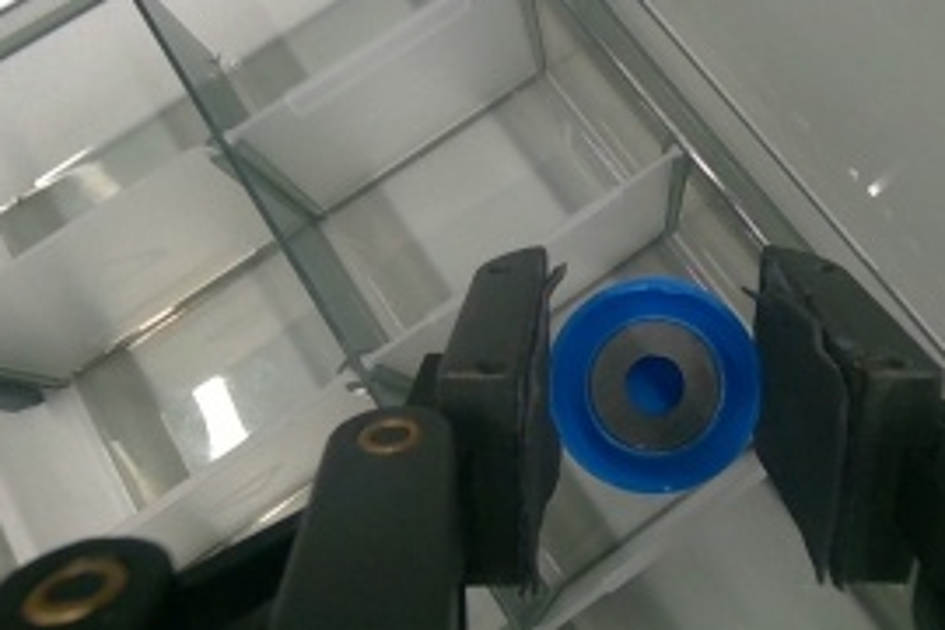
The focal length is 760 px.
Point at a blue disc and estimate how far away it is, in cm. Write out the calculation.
Position in the image: (673, 439)
Edges: (654, 278), (654, 491)
Span in pixels = 491 − 278 = 213 px
Real span ≈ 2.5 cm
Distance from the camera = focal length × real span / span in pixels = 760 × 2.5 / 213 = 8.9 cm
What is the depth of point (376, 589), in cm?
4.5
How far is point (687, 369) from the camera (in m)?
0.091
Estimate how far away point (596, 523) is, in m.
0.151
